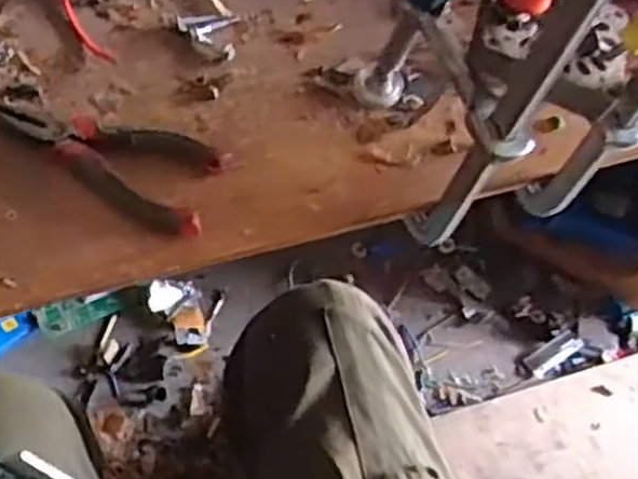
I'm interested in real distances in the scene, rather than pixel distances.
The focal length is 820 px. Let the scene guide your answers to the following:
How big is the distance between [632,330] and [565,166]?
2.901 ft

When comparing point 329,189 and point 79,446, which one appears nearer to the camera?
point 329,189

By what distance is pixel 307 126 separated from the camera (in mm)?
507

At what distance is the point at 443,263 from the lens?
52.77 inches

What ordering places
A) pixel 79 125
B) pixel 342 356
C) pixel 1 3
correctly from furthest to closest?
1. pixel 342 356
2. pixel 1 3
3. pixel 79 125

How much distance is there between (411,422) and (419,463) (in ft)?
0.106

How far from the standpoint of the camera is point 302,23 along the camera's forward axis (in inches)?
21.40

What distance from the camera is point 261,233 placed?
1.529 ft

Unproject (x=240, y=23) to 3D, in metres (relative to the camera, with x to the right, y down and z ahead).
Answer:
(-0.053, -0.140, 0.536)

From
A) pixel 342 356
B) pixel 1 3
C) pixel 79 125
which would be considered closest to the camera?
pixel 79 125

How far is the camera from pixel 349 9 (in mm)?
555

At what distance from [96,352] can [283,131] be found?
747 millimetres

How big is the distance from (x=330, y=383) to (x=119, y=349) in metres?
0.660

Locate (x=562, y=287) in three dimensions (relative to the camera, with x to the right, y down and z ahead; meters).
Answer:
(0.356, 0.073, 1.330)

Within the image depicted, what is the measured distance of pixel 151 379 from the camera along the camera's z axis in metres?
1.141

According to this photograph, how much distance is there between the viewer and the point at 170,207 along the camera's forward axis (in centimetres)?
44.8

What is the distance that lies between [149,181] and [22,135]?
0.079m

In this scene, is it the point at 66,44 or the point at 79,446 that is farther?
the point at 79,446

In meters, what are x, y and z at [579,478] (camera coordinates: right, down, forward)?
(0.332, 0.315, 1.159)

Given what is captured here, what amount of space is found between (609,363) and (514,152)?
941mm

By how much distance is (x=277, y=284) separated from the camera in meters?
1.276

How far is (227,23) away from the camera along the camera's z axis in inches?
20.93
